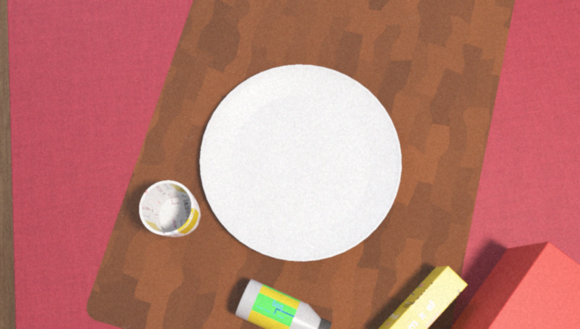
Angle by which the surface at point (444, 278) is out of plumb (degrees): 90
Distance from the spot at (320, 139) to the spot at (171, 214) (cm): 21.2
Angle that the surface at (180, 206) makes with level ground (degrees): 0
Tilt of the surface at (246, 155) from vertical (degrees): 90
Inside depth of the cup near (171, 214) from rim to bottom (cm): 6.5
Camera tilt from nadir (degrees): 13
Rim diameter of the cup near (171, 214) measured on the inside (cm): 5.6
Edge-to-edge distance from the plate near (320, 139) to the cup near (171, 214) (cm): 1.3
